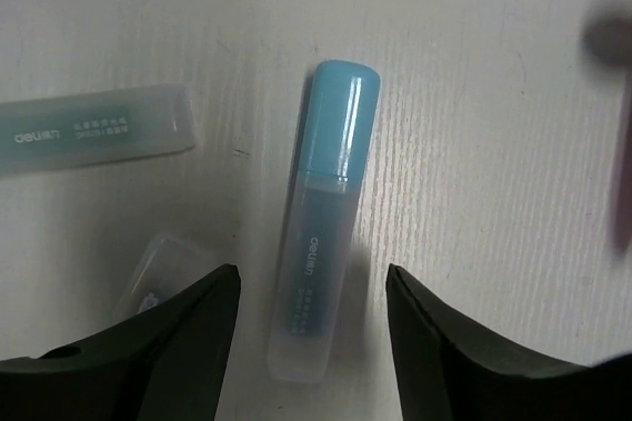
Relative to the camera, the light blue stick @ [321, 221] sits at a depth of 15.4 centimetres.
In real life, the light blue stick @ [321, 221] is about 11.9 centimetres long.
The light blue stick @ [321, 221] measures 2.3 centimetres across.
